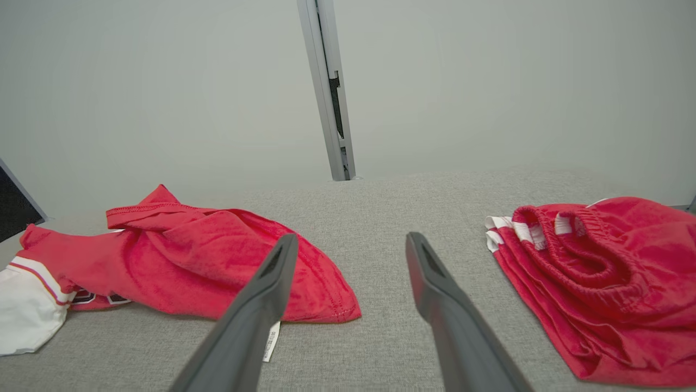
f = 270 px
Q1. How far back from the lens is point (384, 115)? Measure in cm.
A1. 65.1 cm

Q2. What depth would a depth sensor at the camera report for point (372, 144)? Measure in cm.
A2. 69.1 cm

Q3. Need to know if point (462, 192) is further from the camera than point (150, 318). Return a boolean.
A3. true

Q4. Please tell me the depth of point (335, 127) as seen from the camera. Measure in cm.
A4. 68.3 cm

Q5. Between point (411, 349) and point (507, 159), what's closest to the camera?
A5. point (411, 349)

